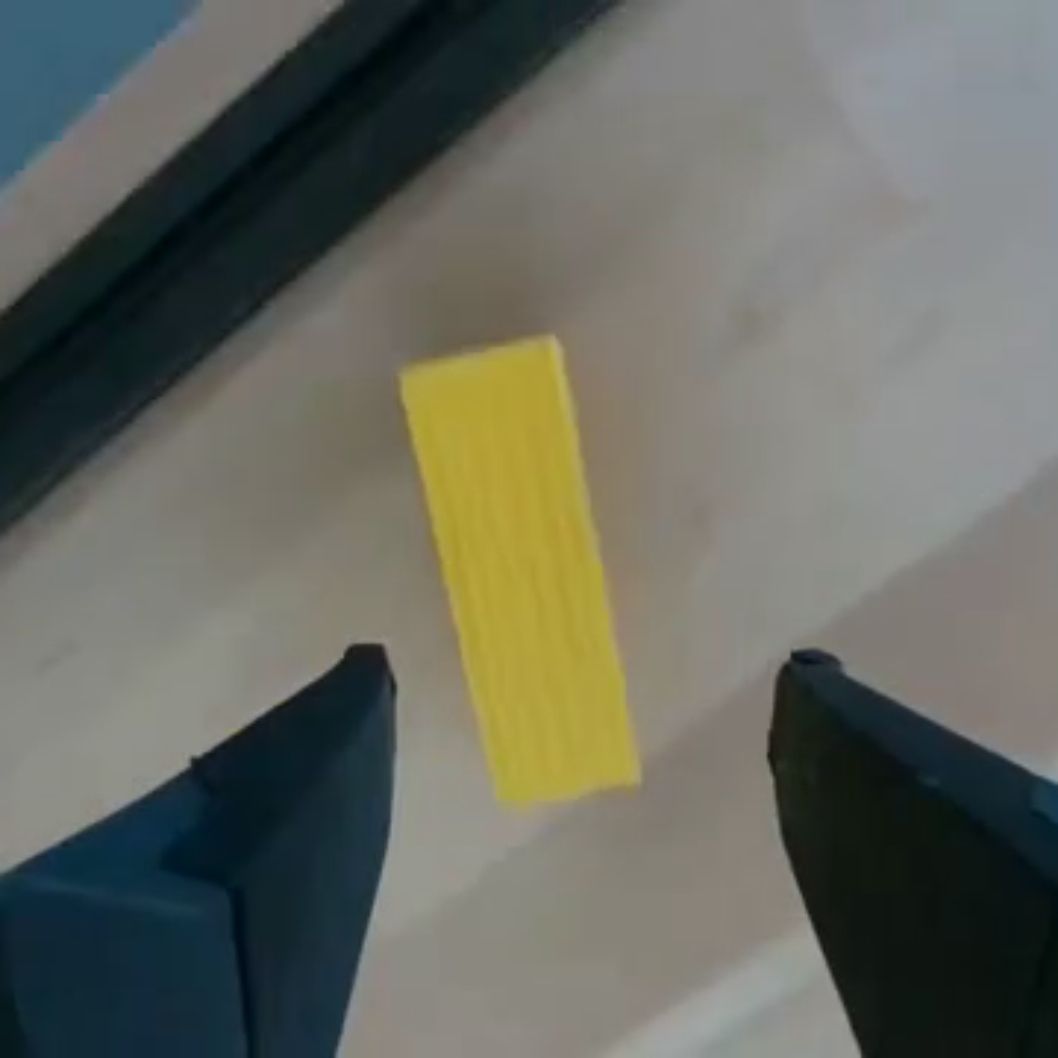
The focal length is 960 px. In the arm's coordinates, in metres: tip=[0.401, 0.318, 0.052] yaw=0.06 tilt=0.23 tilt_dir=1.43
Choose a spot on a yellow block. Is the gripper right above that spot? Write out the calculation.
Yellow block: pixel (518, 571)
Spot straight below the gripper: (550, 635)
Gap right in the image ≈ -0.005 m
Gap up in the image ≈ 0.009 m
Image right, in the arm's axes = (cos(yaw), sin(yaw)) = (cos(0.06), sin(0.06)) = (0.998, 0.060)
Image up, in the arm's axes = (-sin(yaw), cos(yaw)) = (-0.060, 0.998)
Move = gap right × image right + gap up × image up = -0.005 × (0.998, 0.060) + 0.009 × (-0.060, 0.998) = (-0.006, 0.009) m
New position = tip + move = (0.401, 0.318) + (-0.006, 0.009) = (0.395, 0.327) m
Distance to move = √((-0.006)² + 0.009²) = 0.011 m
Lined up (within 0.02 m)? 0.011 < 0.02, so yes
